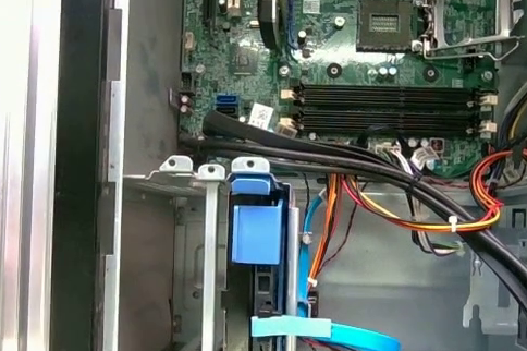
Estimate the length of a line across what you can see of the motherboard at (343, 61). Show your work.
True size ≈ 24.6 cm
Endpoints: (182, 55), (495, 67)
Apparent size = √((495 - 182)² + (67 - 55)²) = 313 px
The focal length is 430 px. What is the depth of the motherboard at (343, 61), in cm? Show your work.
Distance = focal length · true size / apparent size = 430 · 24.6 / 313 = 33.8 cm
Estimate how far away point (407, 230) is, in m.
0.355
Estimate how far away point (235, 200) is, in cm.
20.0
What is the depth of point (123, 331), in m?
0.245
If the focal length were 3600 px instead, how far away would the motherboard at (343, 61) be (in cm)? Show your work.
Distance = focal length · true size / apparent size = 3600 · 24.6 / 313 = 282.9 cm
